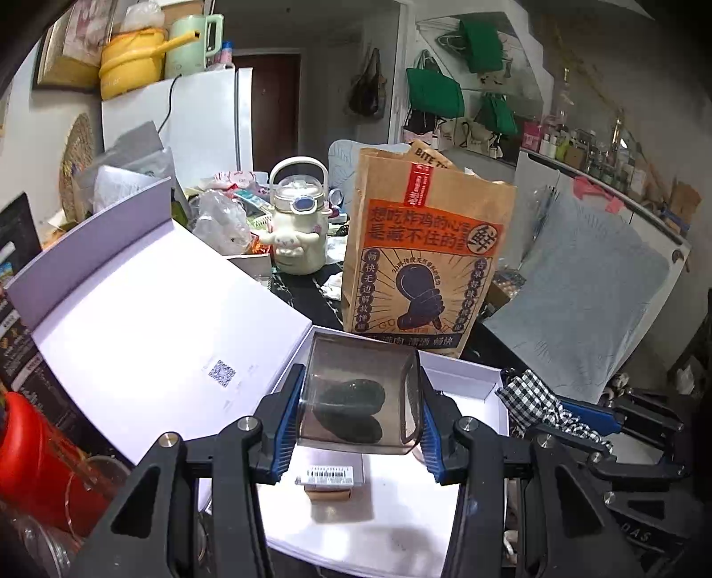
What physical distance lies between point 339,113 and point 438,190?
267.6cm

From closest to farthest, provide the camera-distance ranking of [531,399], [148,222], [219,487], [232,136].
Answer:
[219,487] < [531,399] < [148,222] < [232,136]

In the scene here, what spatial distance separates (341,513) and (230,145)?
3.097ft

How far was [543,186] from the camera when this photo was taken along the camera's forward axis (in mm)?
1179

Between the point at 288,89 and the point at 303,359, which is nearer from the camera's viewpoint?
the point at 303,359

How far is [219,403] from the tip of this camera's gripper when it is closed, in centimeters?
13.6

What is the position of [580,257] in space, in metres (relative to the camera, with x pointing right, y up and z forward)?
(0.654, 0.126, 0.584)

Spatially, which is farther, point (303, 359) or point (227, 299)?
point (303, 359)

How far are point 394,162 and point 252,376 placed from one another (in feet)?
0.707

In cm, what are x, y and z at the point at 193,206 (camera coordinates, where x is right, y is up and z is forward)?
(-32.8, 19.2, 46.1)

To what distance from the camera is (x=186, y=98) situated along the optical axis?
527 mm

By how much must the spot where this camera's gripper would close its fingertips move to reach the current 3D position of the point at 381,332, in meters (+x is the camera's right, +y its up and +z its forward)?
(0.030, 0.000, 0.170)

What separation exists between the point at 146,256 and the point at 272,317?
0.157 metres

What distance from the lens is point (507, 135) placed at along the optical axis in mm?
1848

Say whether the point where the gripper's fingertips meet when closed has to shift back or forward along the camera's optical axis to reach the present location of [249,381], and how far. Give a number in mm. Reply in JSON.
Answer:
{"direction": "forward", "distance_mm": 88}

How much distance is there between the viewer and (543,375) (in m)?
0.623

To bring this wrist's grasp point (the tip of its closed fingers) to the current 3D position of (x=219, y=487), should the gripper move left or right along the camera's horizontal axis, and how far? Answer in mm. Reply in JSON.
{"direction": "left", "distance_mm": 34}

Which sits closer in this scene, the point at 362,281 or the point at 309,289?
the point at 362,281

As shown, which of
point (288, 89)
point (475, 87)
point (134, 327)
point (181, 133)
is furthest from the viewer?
point (288, 89)

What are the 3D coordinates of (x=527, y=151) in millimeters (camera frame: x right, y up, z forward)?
(1027, 887, 1208)

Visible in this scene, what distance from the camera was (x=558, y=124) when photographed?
109.5 cm

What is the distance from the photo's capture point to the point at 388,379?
0.313 ft

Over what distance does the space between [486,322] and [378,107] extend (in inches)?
69.78

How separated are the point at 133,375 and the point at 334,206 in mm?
603

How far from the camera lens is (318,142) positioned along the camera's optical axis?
2759 mm

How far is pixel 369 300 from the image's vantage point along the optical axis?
0.276m

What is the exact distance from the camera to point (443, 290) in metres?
0.274
